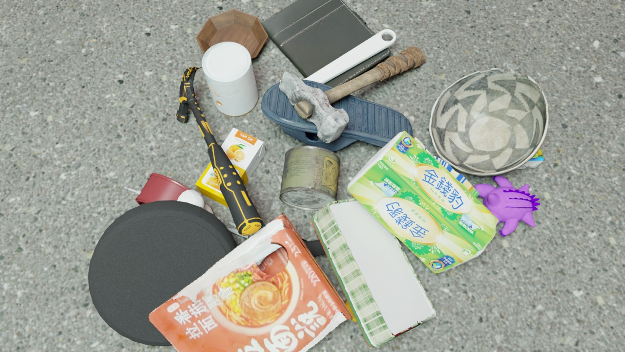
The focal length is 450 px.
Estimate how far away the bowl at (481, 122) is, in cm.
73.4
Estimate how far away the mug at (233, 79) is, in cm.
76.5
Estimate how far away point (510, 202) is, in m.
0.677
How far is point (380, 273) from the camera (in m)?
0.622
